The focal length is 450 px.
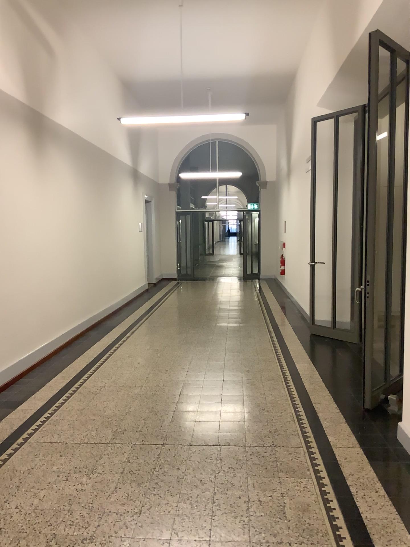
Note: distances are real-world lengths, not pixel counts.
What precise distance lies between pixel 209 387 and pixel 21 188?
2.89 metres

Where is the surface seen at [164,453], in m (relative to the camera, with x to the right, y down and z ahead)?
(-0.27, 1.28, 3.12)

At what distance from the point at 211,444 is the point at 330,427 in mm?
955

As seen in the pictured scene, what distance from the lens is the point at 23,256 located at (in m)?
4.95

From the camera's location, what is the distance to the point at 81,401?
4.04 meters

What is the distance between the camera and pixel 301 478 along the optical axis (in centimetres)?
279

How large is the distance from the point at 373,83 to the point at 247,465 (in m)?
3.33

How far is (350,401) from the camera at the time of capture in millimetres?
3994

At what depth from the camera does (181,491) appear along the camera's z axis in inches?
105

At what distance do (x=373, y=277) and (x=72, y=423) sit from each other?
107 inches

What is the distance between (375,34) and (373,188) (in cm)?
140

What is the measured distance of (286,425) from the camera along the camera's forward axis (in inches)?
140

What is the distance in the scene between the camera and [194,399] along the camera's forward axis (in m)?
4.09

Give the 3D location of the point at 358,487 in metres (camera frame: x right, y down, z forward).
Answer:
(0.92, 1.30, 2.69)

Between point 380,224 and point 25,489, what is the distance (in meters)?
3.20

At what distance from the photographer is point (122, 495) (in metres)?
2.63

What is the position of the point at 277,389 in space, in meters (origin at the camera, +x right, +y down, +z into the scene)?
(0.70, 1.15, 4.32)

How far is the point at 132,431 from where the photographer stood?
3455mm
